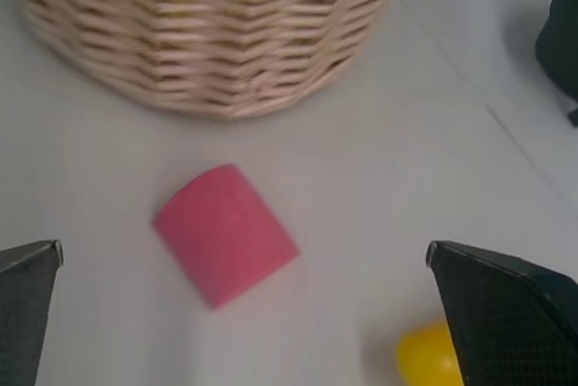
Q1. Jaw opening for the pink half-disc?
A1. Side to side, the width of the pink half-disc is about 4.6 cm.

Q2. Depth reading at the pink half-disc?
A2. From where the picture was taken, the pink half-disc is about 22.7 cm away.

